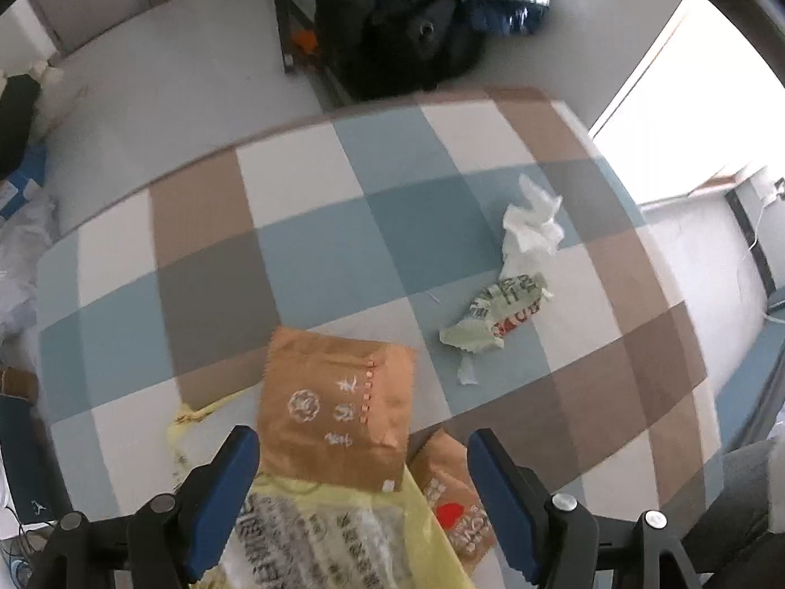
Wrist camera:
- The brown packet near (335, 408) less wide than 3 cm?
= nope
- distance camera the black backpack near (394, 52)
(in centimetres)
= 26.1
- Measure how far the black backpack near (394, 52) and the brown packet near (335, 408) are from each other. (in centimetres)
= 35.3
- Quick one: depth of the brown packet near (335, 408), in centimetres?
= 13.4
